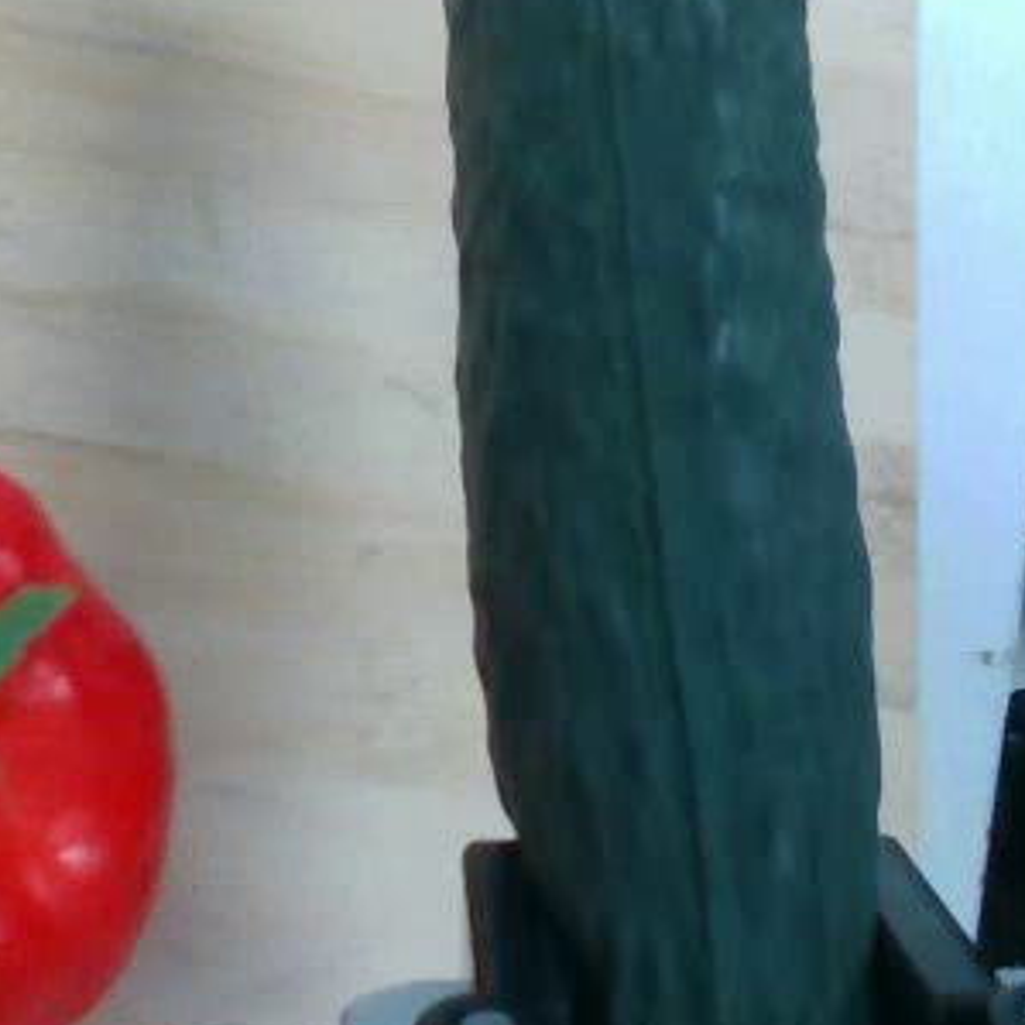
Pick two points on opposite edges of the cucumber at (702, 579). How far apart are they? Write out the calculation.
Real span: about 3.4 cm
Opposite edges: (475, 606), (867, 561)
Apparent span = sqrt((867 - 475)^2 + (606 - 561)^2) = 395 px
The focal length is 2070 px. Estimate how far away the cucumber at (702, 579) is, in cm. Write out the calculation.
Depth = focal length * real span / apparent span = 2070 * 3.4 / 395 = 17.8 cm
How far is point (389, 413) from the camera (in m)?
0.329
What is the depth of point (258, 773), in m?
0.306
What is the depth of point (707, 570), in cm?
17.1
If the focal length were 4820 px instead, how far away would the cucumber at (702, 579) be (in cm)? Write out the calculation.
Depth = focal length * real span / apparent span = 4820 * 3.4 / 395 = 41.5 cm
